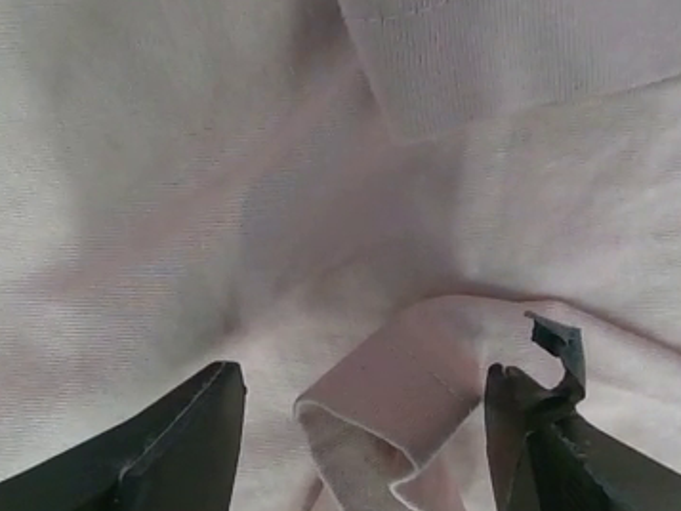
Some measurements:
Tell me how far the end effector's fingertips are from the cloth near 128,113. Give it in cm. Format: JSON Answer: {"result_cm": 6.7}
